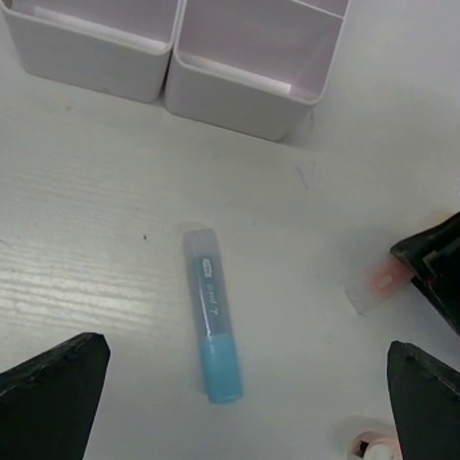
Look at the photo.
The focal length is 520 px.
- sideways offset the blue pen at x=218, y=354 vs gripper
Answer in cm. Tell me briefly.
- Close to 2.5 cm left.
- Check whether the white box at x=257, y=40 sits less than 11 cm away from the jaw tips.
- no
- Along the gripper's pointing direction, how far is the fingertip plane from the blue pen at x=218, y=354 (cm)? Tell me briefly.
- 10.6 cm along the approach axis.
